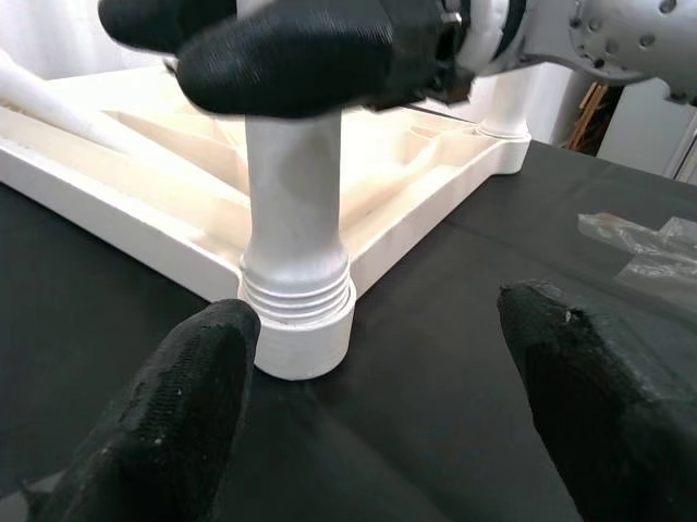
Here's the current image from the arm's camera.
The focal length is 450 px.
The spot at pixel x=227, y=418 and the spot at pixel x=9, y=444: which of them is farther from the lens?
Answer:
The spot at pixel x=9, y=444 is further.
For my depth test, please say which of the spot at pixel x=585, y=342 and the spot at pixel x=534, y=206 is the farther object.
Answer:
It's the spot at pixel x=534, y=206.
Is the spot at pixel x=410, y=100 nearer to the camera than the spot at pixel x=557, y=187, or the other way round?
Answer:
The closer one is the spot at pixel x=410, y=100.
